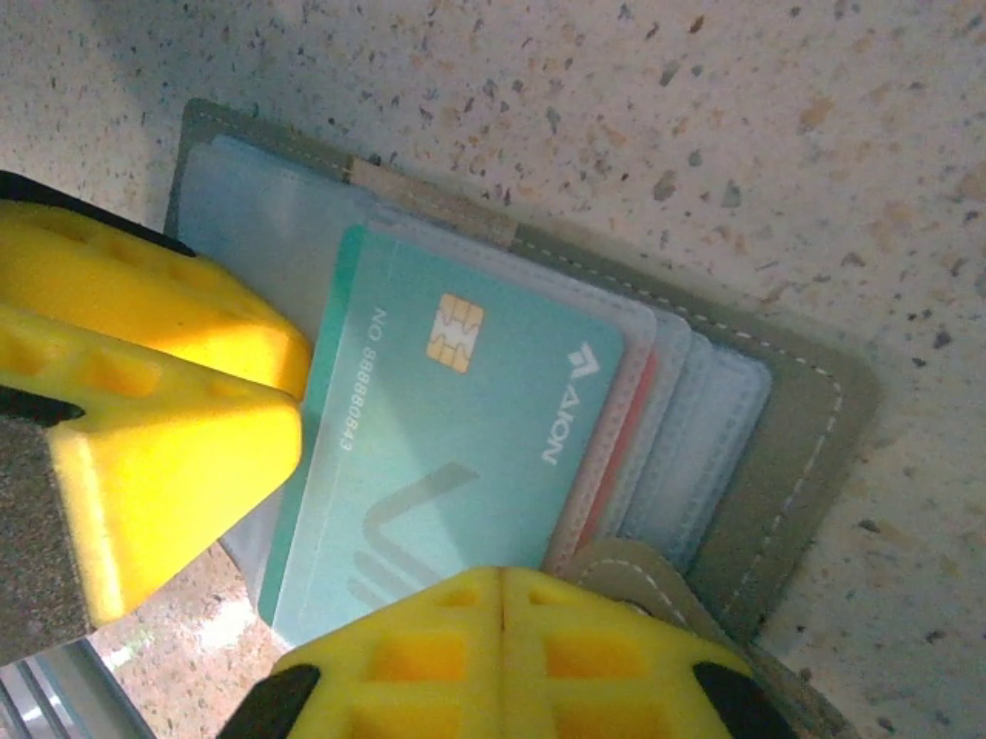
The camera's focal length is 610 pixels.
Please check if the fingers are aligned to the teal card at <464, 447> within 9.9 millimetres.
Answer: No
